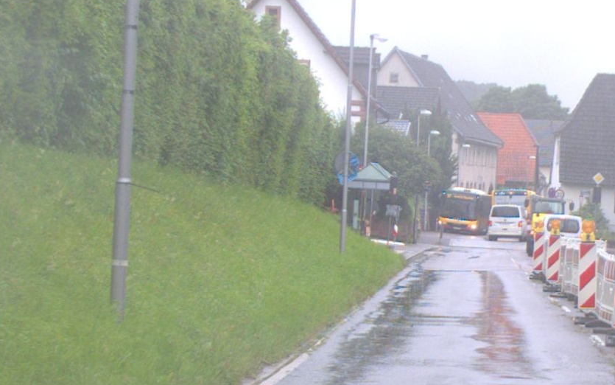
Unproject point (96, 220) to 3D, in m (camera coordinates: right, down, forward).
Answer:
(-2.21, 0.29, 26.48)

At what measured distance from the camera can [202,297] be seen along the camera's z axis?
1053 inches

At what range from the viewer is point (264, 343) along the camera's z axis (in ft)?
81.0

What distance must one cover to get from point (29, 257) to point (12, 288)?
203 centimetres

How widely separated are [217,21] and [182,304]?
967 inches

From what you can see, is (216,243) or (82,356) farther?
(216,243)

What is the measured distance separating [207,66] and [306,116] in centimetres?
2299

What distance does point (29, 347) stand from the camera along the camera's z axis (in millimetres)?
16164

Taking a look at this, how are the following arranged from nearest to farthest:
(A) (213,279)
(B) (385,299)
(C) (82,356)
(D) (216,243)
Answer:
(C) (82,356) < (A) (213,279) < (D) (216,243) < (B) (385,299)

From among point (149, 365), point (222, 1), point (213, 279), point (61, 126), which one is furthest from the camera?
point (222, 1)

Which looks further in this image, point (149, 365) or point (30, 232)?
point (30, 232)

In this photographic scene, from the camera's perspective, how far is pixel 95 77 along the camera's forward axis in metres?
38.1

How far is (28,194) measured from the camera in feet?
76.6

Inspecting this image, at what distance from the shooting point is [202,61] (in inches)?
1893

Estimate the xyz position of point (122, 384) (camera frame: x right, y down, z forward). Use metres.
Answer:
(-1.28, 1.31, 17.41)

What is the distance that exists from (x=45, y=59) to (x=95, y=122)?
4925mm

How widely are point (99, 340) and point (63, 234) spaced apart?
509 centimetres

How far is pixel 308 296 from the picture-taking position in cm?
3476

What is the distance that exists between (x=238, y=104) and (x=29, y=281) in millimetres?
36062

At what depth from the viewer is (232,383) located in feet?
68.3

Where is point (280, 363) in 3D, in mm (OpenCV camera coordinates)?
(-259, 1663, 24763)

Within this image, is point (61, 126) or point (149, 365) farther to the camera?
point (61, 126)

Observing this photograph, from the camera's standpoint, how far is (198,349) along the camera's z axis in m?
21.8
